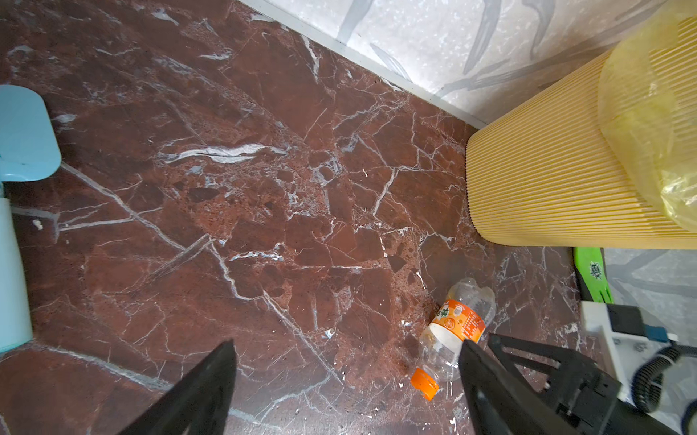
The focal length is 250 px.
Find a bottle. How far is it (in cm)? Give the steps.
Location: (463, 318)
Edges: (419, 390), (480, 287)
Apparent size = sqrt((480 - 419)^2 + (390 - 287)^2) = 120 px
Actual size ≈ 14.7 cm
Distance = focal length * actual size / apparent size = 250 * 14.7 / 120 = 30.6 cm
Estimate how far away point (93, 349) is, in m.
0.20
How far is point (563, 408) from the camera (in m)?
0.22
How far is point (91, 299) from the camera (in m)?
0.21
